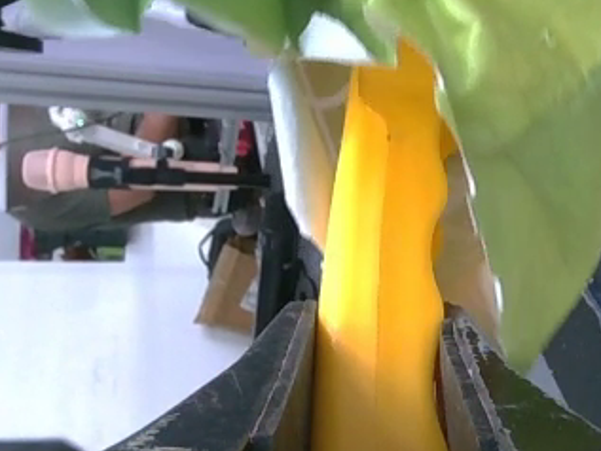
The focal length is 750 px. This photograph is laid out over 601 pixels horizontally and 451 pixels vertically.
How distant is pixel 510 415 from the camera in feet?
0.281

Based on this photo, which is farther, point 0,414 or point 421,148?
point 0,414

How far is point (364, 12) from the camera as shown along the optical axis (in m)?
0.121

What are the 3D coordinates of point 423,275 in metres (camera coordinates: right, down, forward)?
(0.022, 0.009, 0.133)

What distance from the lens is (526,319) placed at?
0.414 feet

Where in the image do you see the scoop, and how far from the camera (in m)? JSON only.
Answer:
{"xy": [376, 239], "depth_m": 0.138}

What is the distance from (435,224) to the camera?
142mm

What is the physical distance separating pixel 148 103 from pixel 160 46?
0.195 ft

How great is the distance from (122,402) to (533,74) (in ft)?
9.406

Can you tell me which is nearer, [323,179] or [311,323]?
[311,323]

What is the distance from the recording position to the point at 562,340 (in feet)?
1.087

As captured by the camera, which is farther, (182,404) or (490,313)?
(490,313)

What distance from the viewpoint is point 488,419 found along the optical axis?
0.085 meters

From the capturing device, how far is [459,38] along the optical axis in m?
0.115

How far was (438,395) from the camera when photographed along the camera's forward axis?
4.69 inches

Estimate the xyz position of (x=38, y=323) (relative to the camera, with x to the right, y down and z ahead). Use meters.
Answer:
(-0.992, 0.374, 2.973)

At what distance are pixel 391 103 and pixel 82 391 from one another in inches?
112.73

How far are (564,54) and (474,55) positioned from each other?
0.65 inches
